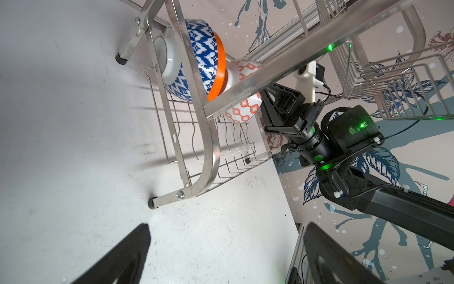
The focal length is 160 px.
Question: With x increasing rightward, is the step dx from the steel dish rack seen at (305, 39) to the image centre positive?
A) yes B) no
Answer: B

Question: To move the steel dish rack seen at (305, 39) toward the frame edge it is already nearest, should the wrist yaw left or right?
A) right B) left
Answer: B

